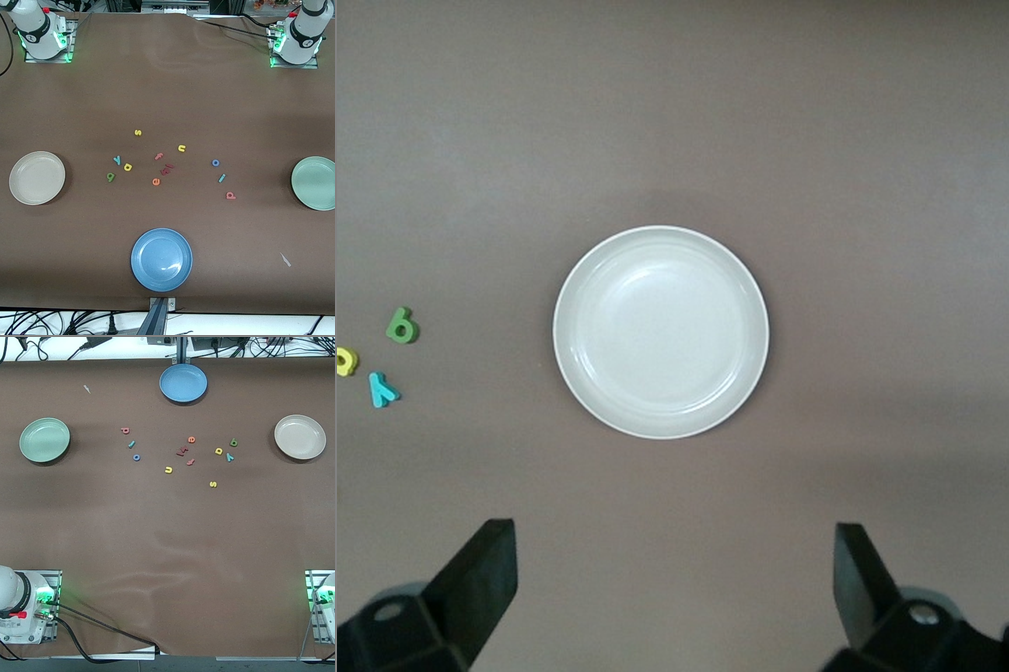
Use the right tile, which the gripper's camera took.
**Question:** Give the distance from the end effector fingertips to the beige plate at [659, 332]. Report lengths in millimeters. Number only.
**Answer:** 365

